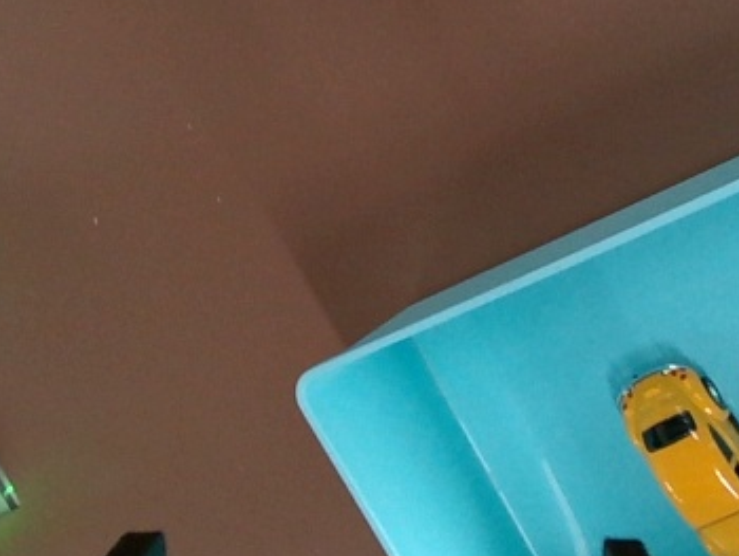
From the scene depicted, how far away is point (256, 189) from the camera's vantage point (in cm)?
45.3

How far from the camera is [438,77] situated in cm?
39.3

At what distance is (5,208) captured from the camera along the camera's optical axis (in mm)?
532

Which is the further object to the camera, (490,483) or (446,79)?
(490,483)

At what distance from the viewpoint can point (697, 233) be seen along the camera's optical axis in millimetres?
368

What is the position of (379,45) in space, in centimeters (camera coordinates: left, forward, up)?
(-0.5, 40.0, 11.4)

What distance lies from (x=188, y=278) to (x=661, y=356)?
271 millimetres

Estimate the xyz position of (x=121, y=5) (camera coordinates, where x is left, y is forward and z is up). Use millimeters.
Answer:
(133, 451, 147)

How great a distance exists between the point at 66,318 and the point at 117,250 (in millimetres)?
69

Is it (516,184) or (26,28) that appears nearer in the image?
(516,184)

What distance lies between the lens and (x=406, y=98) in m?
0.40

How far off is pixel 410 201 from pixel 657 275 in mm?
128

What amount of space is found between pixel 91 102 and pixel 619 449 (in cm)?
35.0

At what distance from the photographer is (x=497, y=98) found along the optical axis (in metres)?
0.38

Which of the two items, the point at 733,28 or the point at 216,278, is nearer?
the point at 733,28

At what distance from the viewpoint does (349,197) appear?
1.420 feet

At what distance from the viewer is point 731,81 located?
13.42 inches
